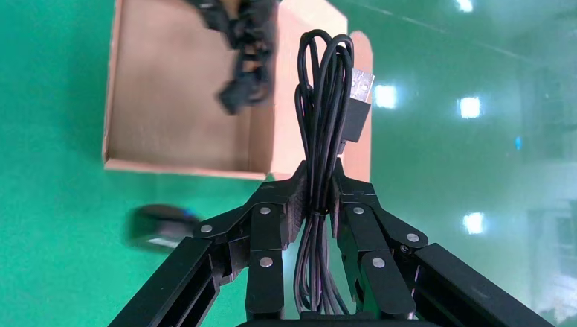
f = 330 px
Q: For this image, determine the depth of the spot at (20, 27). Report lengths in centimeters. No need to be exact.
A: I'd estimate 34 cm.
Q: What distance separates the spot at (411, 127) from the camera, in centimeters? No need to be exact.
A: 62 cm, roughly.
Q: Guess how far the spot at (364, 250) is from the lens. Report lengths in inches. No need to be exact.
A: Looks like 4 in.
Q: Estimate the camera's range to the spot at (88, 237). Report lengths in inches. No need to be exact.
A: Close to 14 in.
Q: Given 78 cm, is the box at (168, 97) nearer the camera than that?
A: yes
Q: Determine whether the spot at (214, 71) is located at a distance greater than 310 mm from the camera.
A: yes
